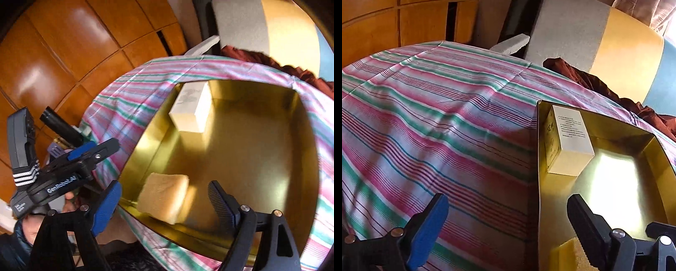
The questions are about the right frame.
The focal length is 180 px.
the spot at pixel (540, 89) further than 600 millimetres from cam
nope
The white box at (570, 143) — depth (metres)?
0.219 metres
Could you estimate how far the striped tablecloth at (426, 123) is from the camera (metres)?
0.274 metres
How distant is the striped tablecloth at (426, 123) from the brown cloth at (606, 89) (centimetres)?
54.8 centimetres
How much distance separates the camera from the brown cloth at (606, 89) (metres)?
0.534 metres
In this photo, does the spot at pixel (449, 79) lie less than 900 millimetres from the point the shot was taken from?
yep
